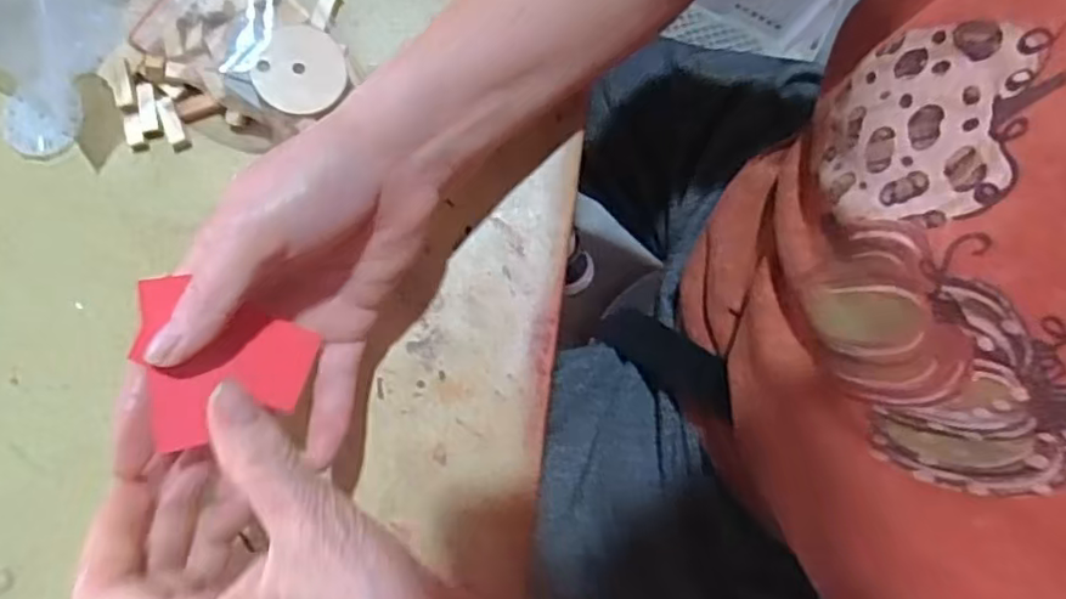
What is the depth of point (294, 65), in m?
0.34
